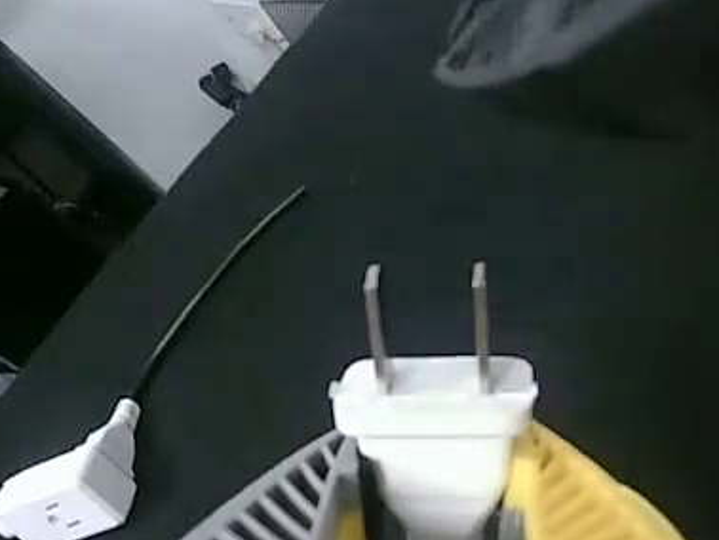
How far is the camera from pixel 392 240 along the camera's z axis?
0.362 metres

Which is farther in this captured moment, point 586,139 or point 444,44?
point 444,44

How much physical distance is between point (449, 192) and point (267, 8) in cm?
118.0

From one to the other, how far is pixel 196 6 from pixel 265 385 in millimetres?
1370

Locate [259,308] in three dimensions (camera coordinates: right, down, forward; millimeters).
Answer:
(-43, 17, 383)

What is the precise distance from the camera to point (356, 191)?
0.395 metres

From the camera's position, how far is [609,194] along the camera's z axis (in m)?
0.313

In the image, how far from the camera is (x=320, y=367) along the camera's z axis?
33.9 centimetres

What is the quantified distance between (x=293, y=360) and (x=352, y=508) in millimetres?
240

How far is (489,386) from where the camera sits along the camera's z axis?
11.7 centimetres

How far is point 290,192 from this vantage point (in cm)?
42.3

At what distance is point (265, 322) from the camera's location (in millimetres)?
375

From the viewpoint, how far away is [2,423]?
1.427ft

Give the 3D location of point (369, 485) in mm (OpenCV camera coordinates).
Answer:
(1, 30, 119)

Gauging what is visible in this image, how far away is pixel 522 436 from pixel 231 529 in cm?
4.2

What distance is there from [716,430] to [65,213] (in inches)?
63.11

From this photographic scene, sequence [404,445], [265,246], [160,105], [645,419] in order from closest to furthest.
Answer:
[404,445], [645,419], [265,246], [160,105]

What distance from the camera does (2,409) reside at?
44.2 centimetres

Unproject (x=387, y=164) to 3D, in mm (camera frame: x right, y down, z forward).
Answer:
(13, -48, 396)

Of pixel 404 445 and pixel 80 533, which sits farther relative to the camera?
pixel 80 533

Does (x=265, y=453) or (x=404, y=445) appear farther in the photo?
(x=265, y=453)

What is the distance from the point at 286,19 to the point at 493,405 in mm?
1410

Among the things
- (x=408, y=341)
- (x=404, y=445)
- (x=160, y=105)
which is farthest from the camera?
(x=160, y=105)
